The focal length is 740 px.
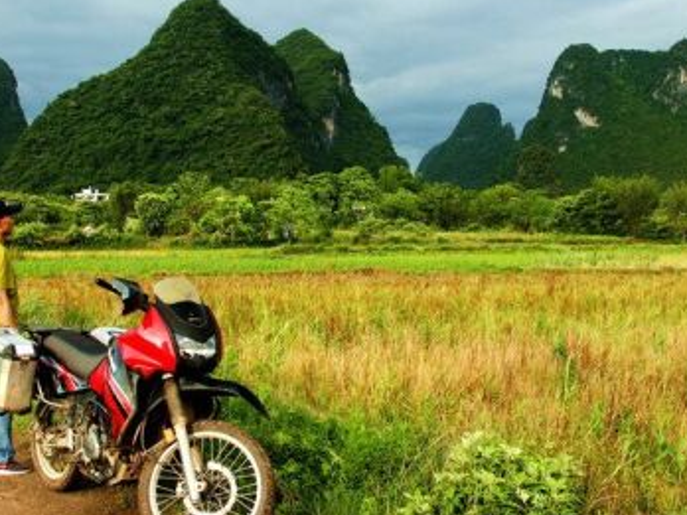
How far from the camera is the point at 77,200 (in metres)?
79.6

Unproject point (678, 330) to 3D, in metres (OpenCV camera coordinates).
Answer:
(4.23, 0.92, 9.19)

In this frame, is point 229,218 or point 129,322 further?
point 229,218

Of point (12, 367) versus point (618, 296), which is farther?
point (618, 296)

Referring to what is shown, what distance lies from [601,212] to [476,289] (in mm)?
63061

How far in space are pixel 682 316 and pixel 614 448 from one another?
8029 mm

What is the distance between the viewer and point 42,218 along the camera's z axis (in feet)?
185

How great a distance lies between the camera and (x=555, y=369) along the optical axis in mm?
7069

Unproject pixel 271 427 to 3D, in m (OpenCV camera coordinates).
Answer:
(-0.54, 1.28, 5.57)

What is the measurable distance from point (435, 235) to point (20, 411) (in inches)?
2051

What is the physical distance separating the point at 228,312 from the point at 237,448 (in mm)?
8669

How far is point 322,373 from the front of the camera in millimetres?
7238

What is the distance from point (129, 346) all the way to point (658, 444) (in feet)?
12.0

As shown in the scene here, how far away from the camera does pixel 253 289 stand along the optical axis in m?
16.8

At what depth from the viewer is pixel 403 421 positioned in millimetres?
5758

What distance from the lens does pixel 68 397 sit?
205 inches

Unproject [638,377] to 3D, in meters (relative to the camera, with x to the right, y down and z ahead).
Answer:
(2.75, 1.12, 6.79)

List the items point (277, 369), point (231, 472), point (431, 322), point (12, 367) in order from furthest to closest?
point (431, 322) > point (277, 369) > point (12, 367) > point (231, 472)

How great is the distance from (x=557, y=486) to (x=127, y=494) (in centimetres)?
289

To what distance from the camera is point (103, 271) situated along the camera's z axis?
2798 cm

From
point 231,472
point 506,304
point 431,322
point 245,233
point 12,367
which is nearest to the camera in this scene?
point 231,472

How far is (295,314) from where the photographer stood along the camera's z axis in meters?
12.7

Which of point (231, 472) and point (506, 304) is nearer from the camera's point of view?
point (231, 472)
